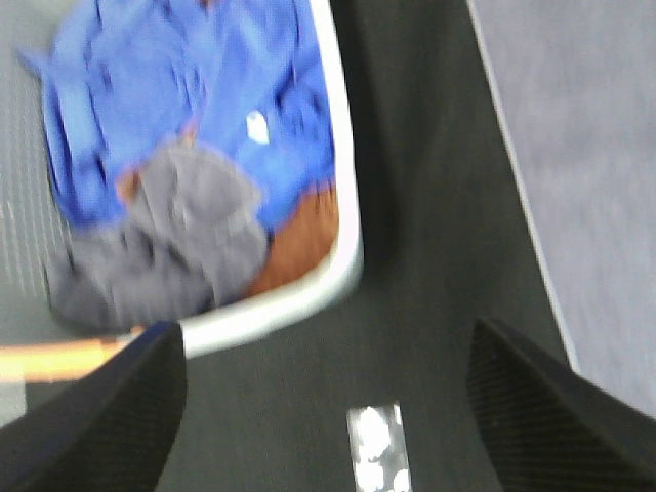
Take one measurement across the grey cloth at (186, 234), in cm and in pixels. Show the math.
Physical size ≈ 16.6 cm
Endpoints: (92, 327), (245, 177)
Size in the image = √((245 - 92)² + (327 - 177)²) = 214 px
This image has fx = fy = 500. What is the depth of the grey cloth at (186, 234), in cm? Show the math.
Distance from the camera = focal length × physical size / size in the image = 500 × 16.6 / 214 = 38.8 cm
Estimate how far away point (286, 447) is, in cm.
42.9
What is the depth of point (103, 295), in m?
0.40
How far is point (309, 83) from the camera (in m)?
0.41
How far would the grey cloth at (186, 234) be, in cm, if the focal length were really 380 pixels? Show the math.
Distance from the camera = focal length × physical size / size in the image = 380 × 16.6 / 214 = 29.5 cm
